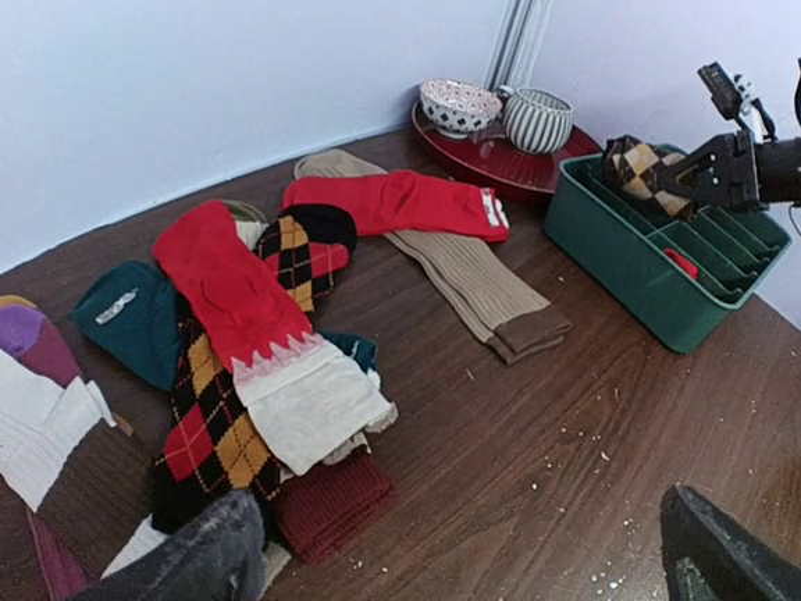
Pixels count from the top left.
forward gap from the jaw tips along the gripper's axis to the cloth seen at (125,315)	190 millimetres
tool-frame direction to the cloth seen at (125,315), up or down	Down
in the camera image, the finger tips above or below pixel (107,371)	Below
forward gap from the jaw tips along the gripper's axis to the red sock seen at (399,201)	390 millimetres
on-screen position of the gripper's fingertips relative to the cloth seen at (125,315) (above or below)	Below
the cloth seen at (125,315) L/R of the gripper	Left
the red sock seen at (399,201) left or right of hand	Left
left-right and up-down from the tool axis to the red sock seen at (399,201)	65 millimetres to the left, 35 millimetres down
